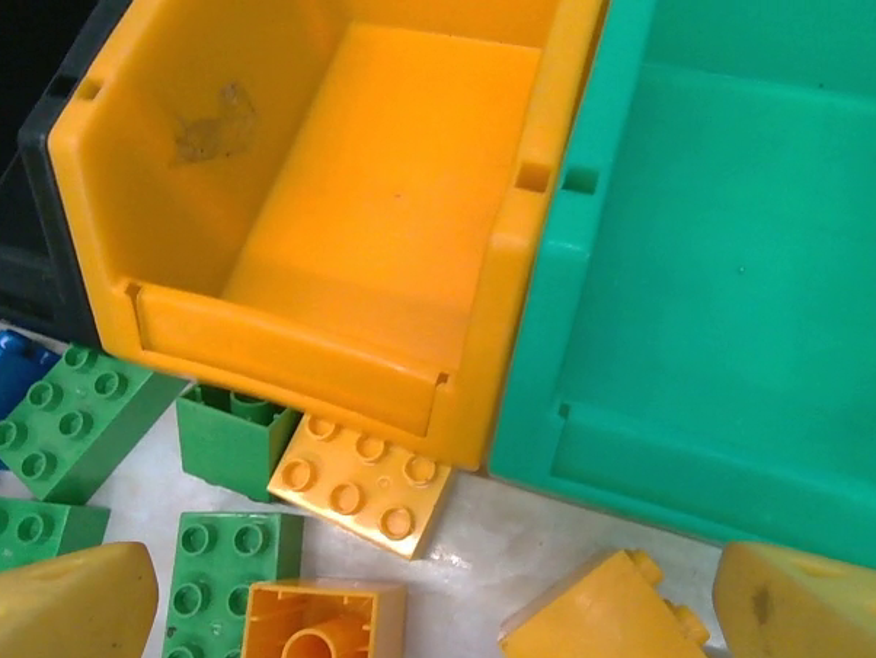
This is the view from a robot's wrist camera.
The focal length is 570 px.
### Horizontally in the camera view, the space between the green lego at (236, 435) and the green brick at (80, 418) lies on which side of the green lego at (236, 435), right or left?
left

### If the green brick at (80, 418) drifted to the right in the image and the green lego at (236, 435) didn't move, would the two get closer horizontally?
yes

